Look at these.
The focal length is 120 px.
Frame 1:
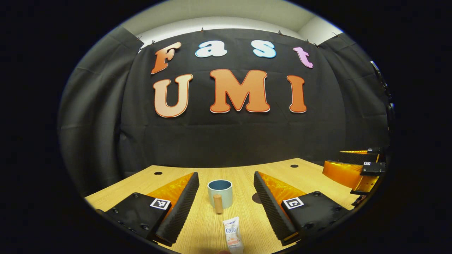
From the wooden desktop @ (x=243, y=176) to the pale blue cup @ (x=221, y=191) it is 0.30m.
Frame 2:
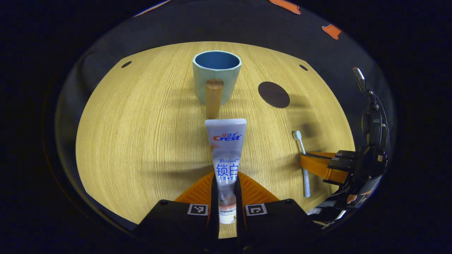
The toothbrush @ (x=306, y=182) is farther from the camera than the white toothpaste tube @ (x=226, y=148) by 0.06m.
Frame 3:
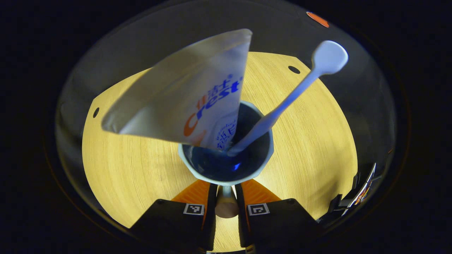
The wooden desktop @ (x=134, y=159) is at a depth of 0.22m.
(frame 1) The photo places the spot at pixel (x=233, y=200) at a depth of 0.32m.
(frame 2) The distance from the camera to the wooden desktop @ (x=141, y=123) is 0.18m.
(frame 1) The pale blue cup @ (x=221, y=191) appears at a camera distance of 0.27m.
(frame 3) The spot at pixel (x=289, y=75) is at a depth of 0.34m.
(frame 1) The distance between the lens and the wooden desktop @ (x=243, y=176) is 0.53m.
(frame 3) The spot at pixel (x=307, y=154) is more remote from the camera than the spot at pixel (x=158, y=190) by 0.05m.
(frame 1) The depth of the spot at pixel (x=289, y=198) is 0.07m.
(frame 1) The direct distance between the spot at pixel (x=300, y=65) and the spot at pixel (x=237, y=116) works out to 0.70m.
